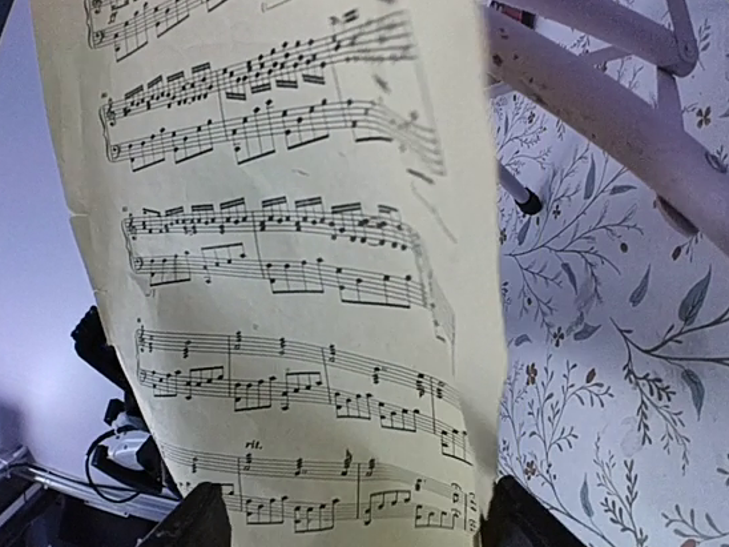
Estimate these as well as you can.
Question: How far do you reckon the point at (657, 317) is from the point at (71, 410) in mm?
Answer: Roughly 901 millimeters in a straight line.

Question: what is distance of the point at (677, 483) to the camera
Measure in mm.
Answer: It's roughly 167 millimeters from the lens.

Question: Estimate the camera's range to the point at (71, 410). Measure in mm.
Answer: I'd say 707 millimeters.

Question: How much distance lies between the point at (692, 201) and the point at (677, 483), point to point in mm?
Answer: 180 millimeters or so.

